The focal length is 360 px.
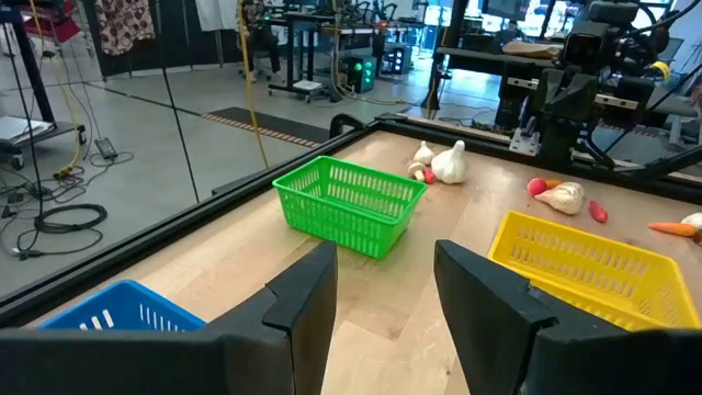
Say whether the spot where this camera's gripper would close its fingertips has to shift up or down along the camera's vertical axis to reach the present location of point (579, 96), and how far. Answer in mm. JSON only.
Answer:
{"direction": "up", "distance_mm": 158}

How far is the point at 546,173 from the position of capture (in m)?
0.654

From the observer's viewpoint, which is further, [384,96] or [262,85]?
[262,85]

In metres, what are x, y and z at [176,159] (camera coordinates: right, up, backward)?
(-1.337, 0.310, -2.660)

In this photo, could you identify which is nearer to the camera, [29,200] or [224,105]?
[29,200]

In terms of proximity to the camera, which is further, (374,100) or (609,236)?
(374,100)

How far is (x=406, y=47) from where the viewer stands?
15.490ft

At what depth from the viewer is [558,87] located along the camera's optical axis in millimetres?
477

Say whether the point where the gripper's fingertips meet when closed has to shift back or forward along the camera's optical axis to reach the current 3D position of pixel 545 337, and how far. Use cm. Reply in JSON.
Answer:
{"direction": "back", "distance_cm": 5.4}

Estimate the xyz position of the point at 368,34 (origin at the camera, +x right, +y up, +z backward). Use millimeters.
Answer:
(181, 2130, -4537)

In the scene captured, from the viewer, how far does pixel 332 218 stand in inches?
14.92

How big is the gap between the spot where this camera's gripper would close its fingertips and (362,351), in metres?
0.193

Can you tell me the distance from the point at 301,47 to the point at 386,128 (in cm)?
405.7

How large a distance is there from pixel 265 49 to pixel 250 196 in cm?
448.9

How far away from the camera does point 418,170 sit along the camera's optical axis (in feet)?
1.919

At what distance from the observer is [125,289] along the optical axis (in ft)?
0.772

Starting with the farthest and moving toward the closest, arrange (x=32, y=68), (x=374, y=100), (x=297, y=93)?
1. (x=297, y=93)
2. (x=374, y=100)
3. (x=32, y=68)

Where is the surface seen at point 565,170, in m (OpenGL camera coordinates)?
(0.397, 0.057, -0.662)

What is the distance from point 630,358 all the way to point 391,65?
16.979ft

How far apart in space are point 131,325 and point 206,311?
0.063 metres

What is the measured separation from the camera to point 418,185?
0.428m

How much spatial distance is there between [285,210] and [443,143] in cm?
45.9

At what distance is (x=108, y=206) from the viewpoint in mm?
2011

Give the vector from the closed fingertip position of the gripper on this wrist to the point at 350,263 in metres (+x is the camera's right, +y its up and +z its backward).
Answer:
(-0.014, -0.046, -0.262)

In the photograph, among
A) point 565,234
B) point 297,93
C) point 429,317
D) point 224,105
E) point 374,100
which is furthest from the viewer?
point 297,93

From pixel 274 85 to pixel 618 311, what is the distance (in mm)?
4824

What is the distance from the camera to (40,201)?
1.947m
